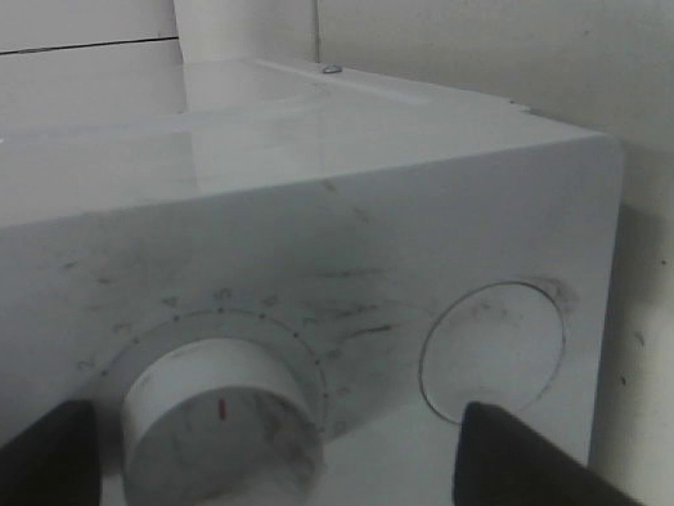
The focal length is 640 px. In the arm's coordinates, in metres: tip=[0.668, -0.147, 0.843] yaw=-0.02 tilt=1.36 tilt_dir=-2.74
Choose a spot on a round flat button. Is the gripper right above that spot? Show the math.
Round flat button: at (491, 354)
Spot straight below the gripper: (275, 451)
Offset right in the picture: about -0.014 m (measured parallel to the ground, though from here the point appears right of the landing spot)
Offset up in the picture: about -0.003 m
Picture right, in the arm's axes = (cos(yaw), sin(yaw)) = (cos(-0.02), sin(-0.02)) = (1.000, -0.020)
Picture up, in the arm's axes = (-sin(yaw), cos(yaw)) = (0.020, 1.000)
Move = offset right * picture right + offset up * picture up = -0.014 * (1.000, -0.020) + (-0.003) * (0.020, 1.000) = (-0.014, -0.003) m
Target = tip + move = (0.668, -0.147) + (-0.014, -0.003) = (0.654, -0.150) m
Distance to move = sqrt((-0.014)^2 + (-0.003)^2) = 0.014 m
Lined up (within 0.02 m)? 0.014 < 0.02, so yes
